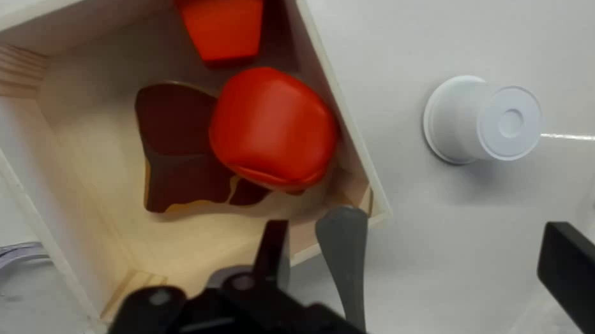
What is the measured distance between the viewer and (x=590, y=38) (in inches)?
10.78

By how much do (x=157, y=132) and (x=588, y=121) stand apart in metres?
0.252

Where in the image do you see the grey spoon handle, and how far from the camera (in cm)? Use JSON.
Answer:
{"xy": [344, 246], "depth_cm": 17.4}

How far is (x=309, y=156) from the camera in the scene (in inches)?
7.73

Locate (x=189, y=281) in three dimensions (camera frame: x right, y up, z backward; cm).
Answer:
(-5.6, -6.0, -24.6)

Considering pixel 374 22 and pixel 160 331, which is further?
pixel 374 22

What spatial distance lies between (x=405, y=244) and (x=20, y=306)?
207 millimetres

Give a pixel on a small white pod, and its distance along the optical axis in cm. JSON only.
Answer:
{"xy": [508, 123], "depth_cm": 22.2}

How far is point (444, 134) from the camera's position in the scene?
0.248 m

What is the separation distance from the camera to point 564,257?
0.138 m

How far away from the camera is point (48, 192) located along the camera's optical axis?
0.199 meters

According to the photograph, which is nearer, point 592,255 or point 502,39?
point 592,255

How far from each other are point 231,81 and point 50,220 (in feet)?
0.300

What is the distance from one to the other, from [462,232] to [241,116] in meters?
0.159

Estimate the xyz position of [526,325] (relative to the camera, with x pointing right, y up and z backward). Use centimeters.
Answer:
(14.6, -10.1, -28.7)

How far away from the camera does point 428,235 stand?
0.273m

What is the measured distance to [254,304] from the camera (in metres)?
0.106

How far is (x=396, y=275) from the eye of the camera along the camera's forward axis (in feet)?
0.895

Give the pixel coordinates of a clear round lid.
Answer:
(19, 319)

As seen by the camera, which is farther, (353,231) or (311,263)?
(311,263)
